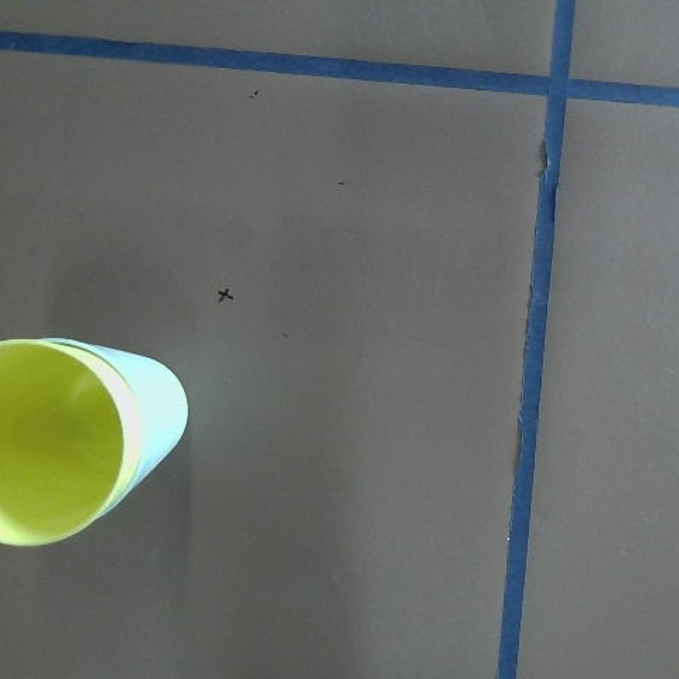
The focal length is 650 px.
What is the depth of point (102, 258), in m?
0.34
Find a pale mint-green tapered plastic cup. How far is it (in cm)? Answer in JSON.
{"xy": [68, 420], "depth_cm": 32.7}
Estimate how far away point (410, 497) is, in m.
0.35
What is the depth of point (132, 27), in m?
0.34
